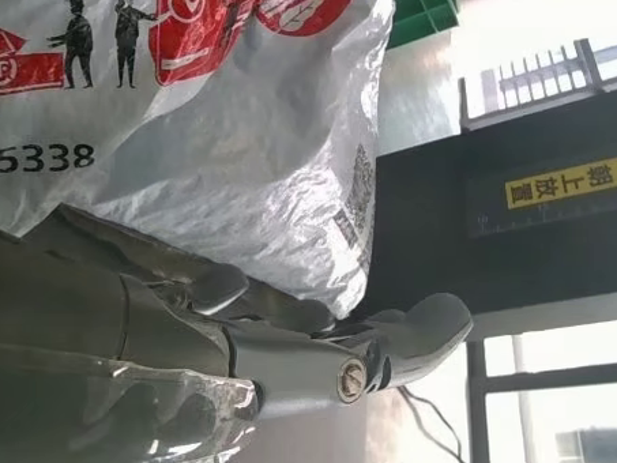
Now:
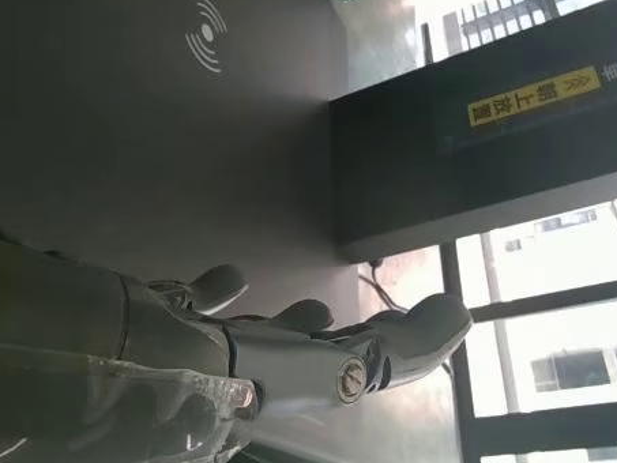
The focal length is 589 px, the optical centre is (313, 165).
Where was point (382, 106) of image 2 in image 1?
[410, 174]
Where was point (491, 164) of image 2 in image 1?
[531, 253]
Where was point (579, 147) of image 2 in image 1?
out of view
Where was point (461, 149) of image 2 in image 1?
[496, 232]
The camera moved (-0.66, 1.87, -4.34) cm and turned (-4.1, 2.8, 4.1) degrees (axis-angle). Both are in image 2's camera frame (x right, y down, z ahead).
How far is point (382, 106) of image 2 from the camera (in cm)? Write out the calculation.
Same point in image 1: (410, 174)
Lens distortion: small
With the camera's turn undone = (410, 174) rotated by (4.1, -2.8, -4.1) degrees = (380, 126)
Shift in y = 126 - 106 = 20 px
Pixels from centre = 126 - 165 = -39 px
Depth = (focal length * move down - pixels from centre * move ahead) / shift = (589 * 1.87 - (-39) * (-4.34)) / 20 = (1101.43 - 169.26) / 20 = 932.17 / 20 = 46.6 cm
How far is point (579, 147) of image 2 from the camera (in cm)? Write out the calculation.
Same point in image 1: out of view, so can't triangulate
Depth by eye: about 35.6 cm
